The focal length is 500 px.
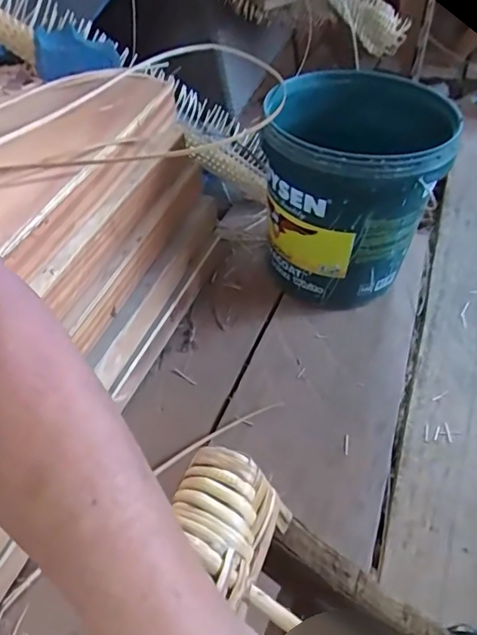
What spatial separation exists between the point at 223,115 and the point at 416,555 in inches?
36.00

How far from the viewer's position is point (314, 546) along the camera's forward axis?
0.331m

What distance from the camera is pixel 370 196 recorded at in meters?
0.762

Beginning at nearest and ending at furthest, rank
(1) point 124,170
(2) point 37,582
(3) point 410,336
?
(2) point 37,582
(1) point 124,170
(3) point 410,336

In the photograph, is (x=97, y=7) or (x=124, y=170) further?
(x=97, y=7)

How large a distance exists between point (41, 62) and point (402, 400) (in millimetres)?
821

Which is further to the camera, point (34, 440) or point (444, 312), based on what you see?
point (444, 312)

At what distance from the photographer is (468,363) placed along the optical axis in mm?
858

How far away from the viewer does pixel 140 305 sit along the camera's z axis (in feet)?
2.447

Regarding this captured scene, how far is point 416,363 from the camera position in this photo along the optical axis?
0.899 m

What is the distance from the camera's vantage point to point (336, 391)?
0.836 meters

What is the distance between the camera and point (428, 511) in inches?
26.58

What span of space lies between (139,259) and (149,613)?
62.3cm

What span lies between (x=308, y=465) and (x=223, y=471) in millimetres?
475

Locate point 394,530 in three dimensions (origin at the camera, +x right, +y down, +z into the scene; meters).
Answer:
(0.210, 0.287, 0.671)

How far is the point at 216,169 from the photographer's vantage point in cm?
111.9

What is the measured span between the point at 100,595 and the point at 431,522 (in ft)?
1.941

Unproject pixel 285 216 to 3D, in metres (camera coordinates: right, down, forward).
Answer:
(0.081, -0.173, 0.851)

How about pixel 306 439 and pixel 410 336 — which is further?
pixel 410 336

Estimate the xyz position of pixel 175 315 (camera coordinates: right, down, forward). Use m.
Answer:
(-0.109, -0.003, 0.864)

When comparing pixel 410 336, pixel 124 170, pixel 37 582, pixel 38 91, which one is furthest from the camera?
pixel 410 336

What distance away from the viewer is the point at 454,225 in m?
1.194

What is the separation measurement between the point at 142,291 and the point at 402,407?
1.549 ft
